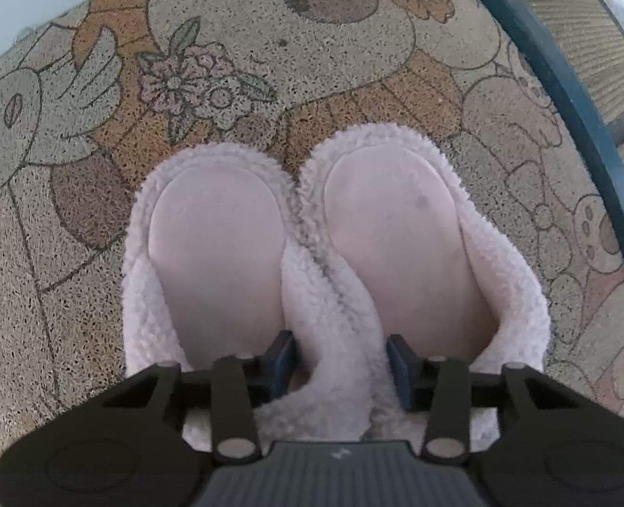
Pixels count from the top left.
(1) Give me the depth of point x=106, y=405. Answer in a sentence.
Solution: It's 75 mm away.
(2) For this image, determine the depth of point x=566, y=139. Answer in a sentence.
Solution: Point x=566, y=139 sits about 287 mm away.
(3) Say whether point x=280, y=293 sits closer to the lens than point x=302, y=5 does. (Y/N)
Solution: Y.
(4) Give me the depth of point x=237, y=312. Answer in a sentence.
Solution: The camera is 147 mm from point x=237, y=312.
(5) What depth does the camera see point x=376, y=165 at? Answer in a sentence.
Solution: I'd estimate 163 mm.
